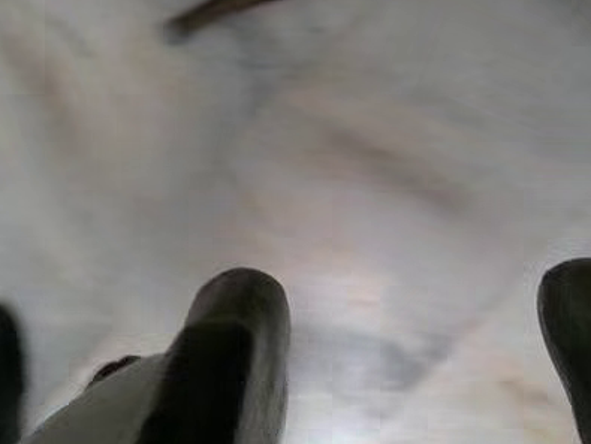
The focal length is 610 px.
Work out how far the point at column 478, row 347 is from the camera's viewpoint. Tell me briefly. 0.627 m.
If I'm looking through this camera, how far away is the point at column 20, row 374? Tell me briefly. 0.542 m from the camera.
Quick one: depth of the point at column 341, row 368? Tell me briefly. 0.621 m, roughly.
